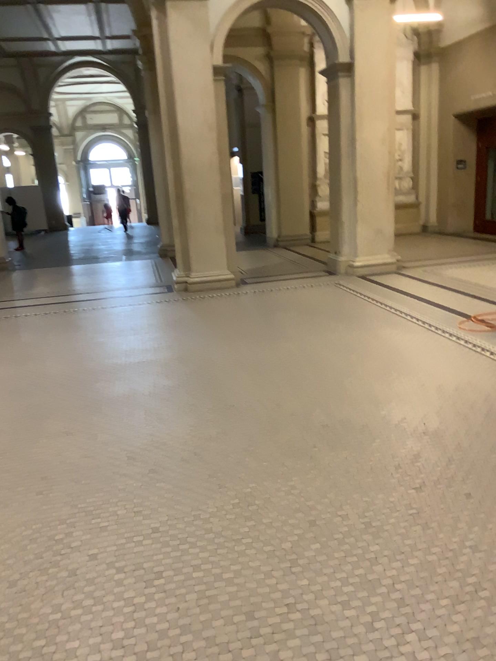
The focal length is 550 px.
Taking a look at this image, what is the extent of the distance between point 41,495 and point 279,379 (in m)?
2.07

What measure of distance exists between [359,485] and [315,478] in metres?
0.24

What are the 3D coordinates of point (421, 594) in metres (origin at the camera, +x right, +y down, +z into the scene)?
(0.65, 1.02, 2.06)

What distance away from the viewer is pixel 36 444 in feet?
11.5

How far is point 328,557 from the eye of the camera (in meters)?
2.28

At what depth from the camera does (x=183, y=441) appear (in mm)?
3424

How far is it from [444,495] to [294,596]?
3.28ft

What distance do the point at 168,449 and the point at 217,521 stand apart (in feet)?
2.78

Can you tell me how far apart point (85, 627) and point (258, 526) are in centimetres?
84

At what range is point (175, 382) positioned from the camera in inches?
176

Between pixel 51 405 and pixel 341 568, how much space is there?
105 inches

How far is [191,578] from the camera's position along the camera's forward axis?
2209 mm

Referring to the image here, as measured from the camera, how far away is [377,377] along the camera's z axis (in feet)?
14.2

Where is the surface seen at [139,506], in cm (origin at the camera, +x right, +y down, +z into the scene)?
(-54, 91, 274)

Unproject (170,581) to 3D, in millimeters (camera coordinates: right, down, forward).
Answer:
(-307, 1035, 2201)

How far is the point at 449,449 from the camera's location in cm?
312

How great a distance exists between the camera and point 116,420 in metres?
3.78

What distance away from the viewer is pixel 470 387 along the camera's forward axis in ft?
13.1
